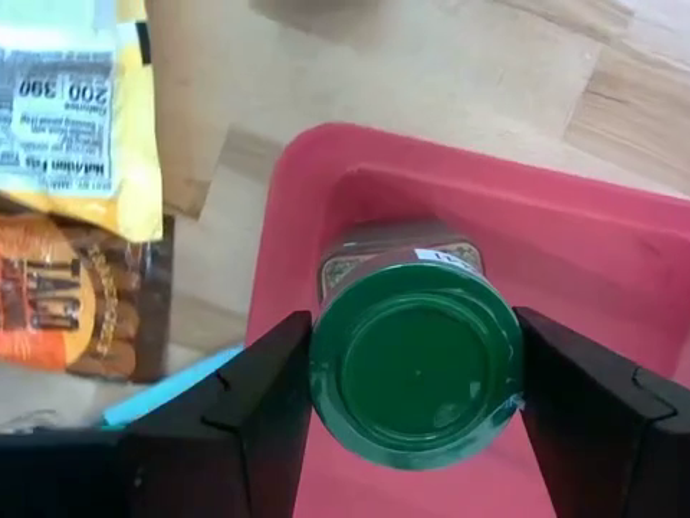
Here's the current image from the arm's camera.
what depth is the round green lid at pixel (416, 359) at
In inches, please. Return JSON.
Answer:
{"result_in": 3.6}
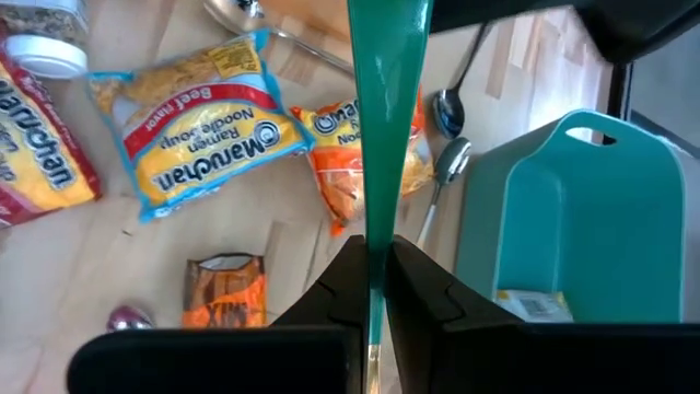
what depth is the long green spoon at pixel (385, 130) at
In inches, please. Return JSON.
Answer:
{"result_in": 3.3}
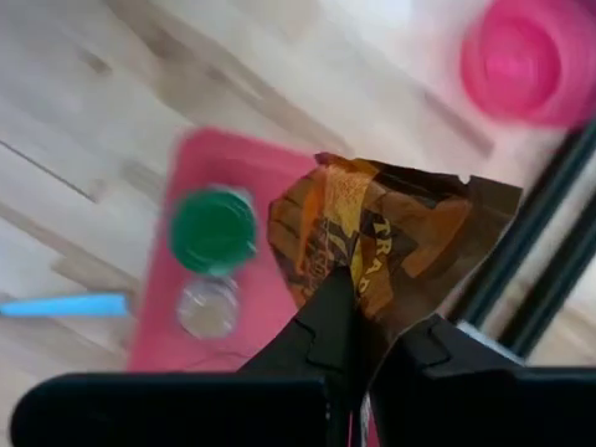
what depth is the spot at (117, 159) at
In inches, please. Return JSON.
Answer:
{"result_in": 11.8}
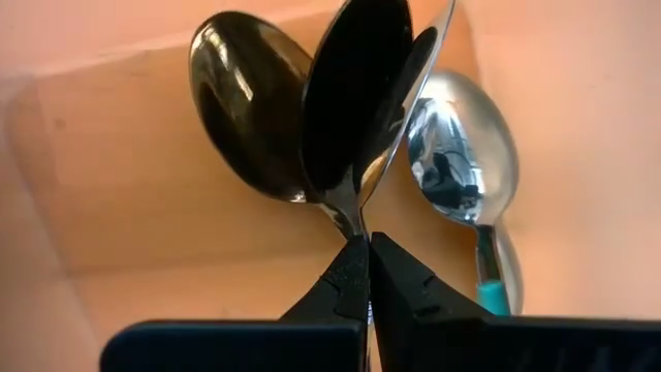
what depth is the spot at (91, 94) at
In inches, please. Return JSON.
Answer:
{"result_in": 4.4}
